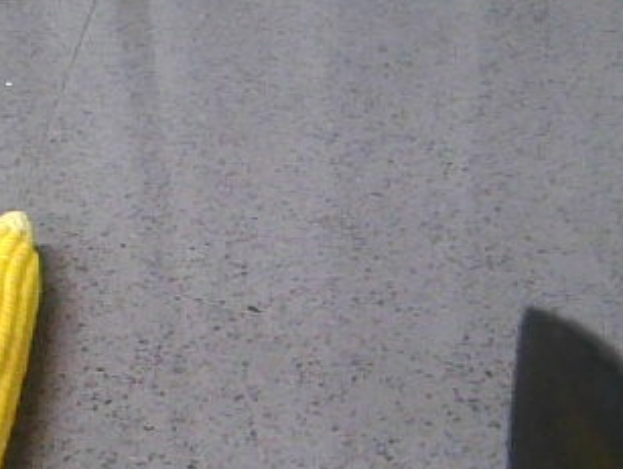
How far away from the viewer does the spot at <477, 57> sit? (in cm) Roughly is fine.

63 cm

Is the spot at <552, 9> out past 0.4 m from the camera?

yes

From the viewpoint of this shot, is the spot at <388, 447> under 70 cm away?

yes

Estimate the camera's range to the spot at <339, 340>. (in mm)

425 mm

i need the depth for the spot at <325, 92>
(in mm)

599 mm

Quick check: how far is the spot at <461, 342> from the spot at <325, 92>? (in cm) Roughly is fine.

22 cm

